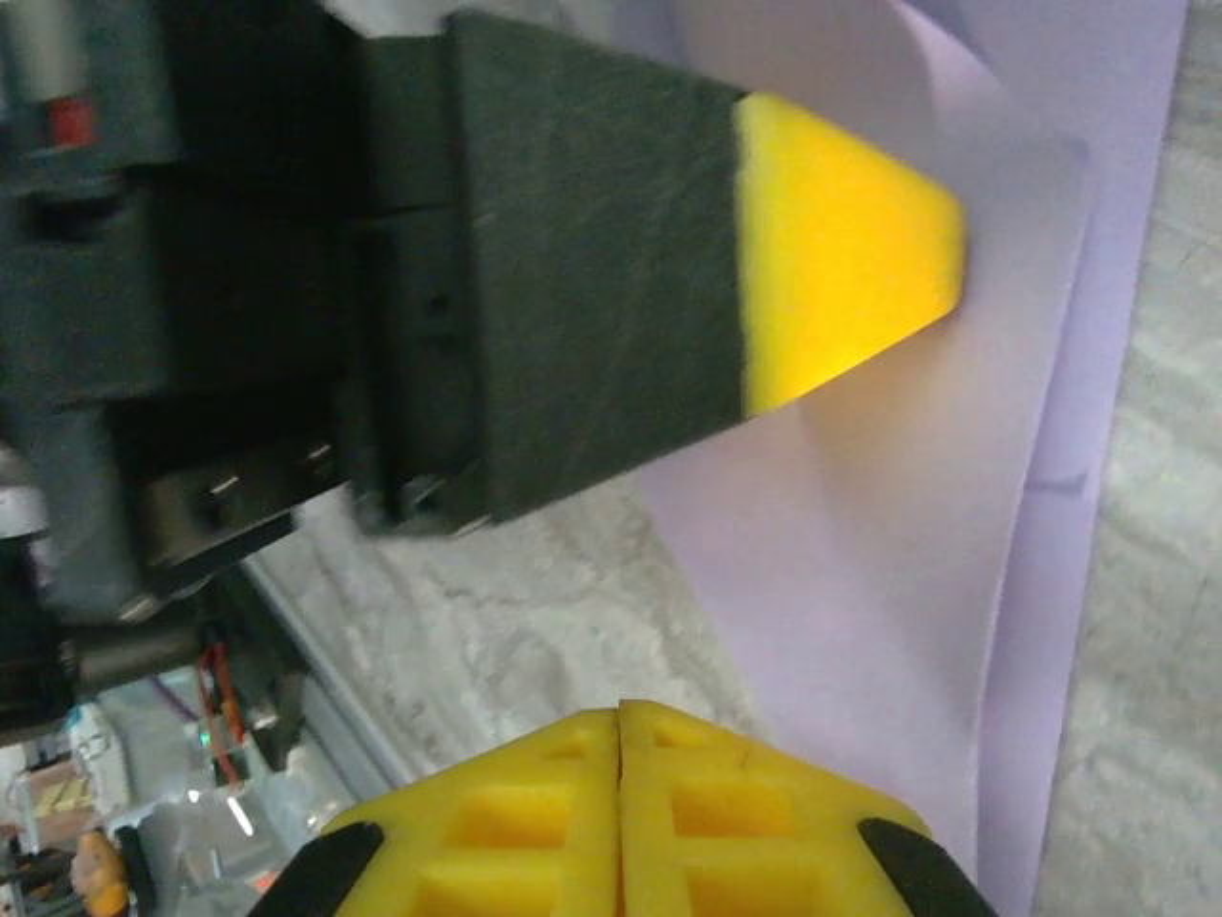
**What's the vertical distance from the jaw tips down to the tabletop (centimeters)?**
5.3

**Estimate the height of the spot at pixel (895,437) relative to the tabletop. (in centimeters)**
0.0

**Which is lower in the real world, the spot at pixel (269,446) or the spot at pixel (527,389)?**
spot at pixel (527,389)

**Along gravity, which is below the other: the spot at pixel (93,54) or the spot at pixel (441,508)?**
spot at pixel (441,508)

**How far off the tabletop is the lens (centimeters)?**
11.4

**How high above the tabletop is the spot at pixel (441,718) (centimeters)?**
0.0

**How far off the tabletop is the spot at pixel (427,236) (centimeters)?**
6.4

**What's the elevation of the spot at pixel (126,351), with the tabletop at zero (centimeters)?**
9.8

